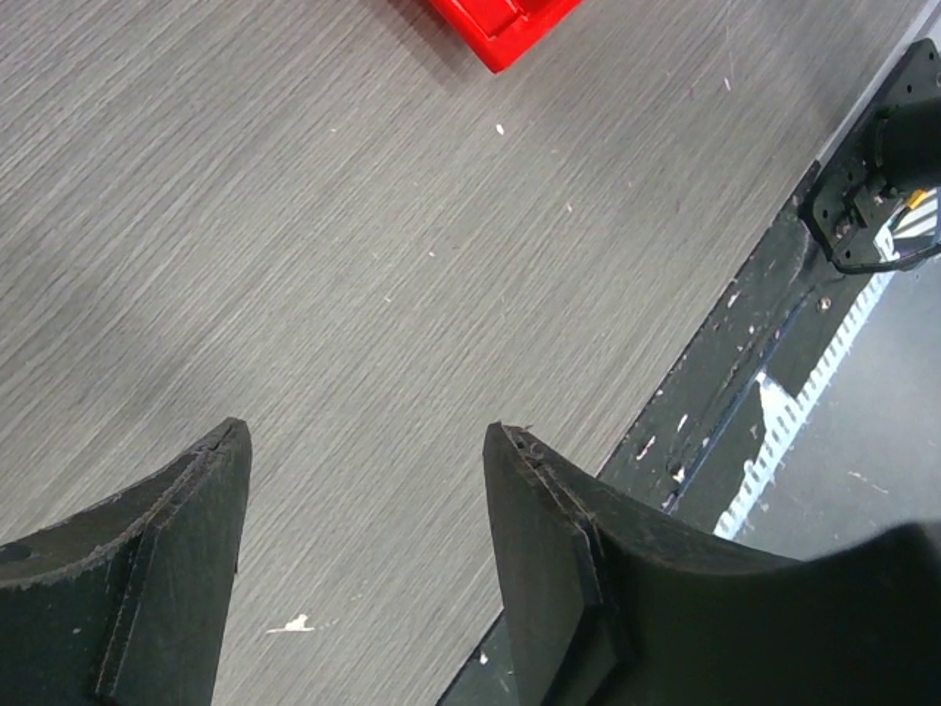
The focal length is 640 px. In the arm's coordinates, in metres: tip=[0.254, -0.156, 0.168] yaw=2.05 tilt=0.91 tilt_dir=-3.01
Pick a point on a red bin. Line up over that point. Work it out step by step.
Red bin: pixel (499, 44)
Going straight down, the gripper lands at: (242, 385)
Error right in the image: about 0.114 m
Error up in the image: about 0.159 m
Image right, in the arm's axes = (cos(yaw), sin(yaw)) = (cos(2.05), sin(2.05)) = (-0.461, 0.887)
Image up, in the arm's axes = (-sin(yaw), cos(yaw)) = (-0.887, -0.461)
Move = error right * image right + error up * image up = 0.114 * (-0.461, 0.887) + 0.159 * (-0.887, -0.461) = (-0.194, 0.028) m
Goal = tip + move = (0.254, -0.156) + (-0.194, 0.028) = (0.060, -0.128) m
Distance to move = sqrt((-0.194)^2 + 0.028^2) = 0.196 m
Already lined up (within 0.02 m)? 0.196 >= 0.02, so no
